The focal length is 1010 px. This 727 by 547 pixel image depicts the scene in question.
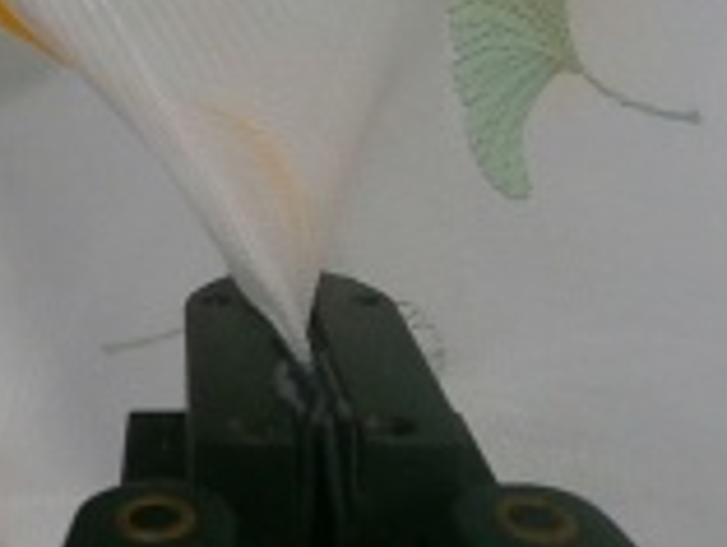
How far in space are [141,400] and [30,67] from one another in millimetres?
91

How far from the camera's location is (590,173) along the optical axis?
24.2 cm

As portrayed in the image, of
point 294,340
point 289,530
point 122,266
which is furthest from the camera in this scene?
point 122,266

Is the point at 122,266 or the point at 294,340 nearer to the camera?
the point at 294,340

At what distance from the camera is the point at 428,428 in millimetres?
83

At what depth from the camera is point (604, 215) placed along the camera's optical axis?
239 millimetres

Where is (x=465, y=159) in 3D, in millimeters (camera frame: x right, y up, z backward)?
(22, 26, -242)

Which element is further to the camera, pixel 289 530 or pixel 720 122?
pixel 720 122

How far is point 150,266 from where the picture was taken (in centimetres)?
23.0

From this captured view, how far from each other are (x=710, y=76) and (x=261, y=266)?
172 millimetres

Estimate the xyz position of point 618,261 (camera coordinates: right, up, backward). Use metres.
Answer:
(0.055, 0.002, -0.235)

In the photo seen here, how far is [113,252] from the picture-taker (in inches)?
9.08

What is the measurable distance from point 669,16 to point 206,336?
0.626ft

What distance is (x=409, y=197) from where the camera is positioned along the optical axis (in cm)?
23.8

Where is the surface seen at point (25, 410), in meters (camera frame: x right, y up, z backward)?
(-0.076, -0.031, -0.217)

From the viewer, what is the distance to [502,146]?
243 mm

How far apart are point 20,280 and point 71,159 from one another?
32 millimetres

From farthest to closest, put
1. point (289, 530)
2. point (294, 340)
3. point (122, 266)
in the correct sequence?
point (122, 266) > point (294, 340) > point (289, 530)

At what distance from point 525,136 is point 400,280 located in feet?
0.151

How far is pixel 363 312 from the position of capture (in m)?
0.110

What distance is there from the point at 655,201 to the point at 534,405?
0.182 ft

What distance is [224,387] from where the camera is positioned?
0.291ft
